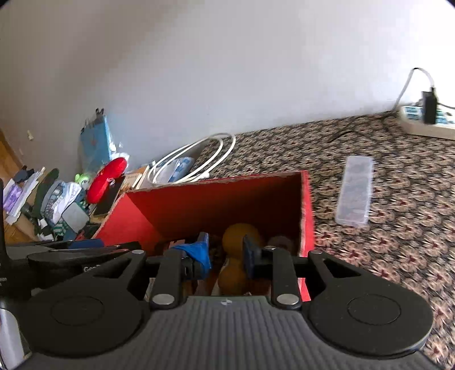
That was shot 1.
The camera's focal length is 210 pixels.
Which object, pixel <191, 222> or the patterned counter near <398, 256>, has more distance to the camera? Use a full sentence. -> Of pixel <191, 222> and the patterned counter near <398, 256>, the camera is farther from pixel <191, 222>.
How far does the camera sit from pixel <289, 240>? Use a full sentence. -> The depth of pixel <289, 240> is 28.4 centimeters.
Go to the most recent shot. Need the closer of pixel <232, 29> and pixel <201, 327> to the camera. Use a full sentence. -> Pixel <232, 29> and pixel <201, 327> differ in depth, and the closer of them is pixel <201, 327>.
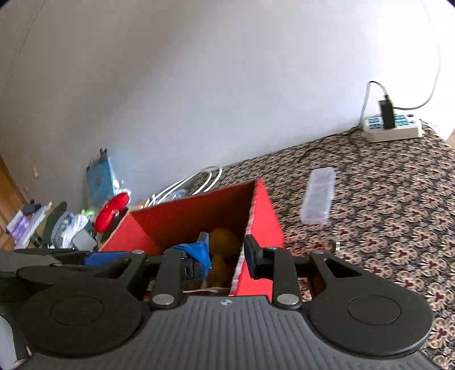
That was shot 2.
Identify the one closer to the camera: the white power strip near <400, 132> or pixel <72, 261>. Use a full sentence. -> When the white power strip near <400, 132> and pixel <72, 261> are compared by distance to the camera, the closer is pixel <72, 261>.
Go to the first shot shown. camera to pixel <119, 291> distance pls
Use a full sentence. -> The distance from the camera to pixel <119, 291> is 5.6 centimeters.
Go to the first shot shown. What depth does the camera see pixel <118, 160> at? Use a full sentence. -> The z-distance from the camera to pixel <118, 160> is 67.9 centimeters.
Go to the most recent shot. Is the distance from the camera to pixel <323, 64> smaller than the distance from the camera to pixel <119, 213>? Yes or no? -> Yes
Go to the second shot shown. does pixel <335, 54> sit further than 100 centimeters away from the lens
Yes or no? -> No
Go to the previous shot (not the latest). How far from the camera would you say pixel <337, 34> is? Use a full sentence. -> Seen from the camera, pixel <337, 34> lies at a depth of 35.9 centimeters.
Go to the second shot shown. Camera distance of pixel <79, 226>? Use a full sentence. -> Seen from the camera, pixel <79, 226> lies at a depth of 70.3 centimeters.
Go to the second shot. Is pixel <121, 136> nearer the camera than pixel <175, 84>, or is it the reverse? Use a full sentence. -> Between pixel <121, 136> and pixel <175, 84>, the one that comes first in depth is pixel <175, 84>.
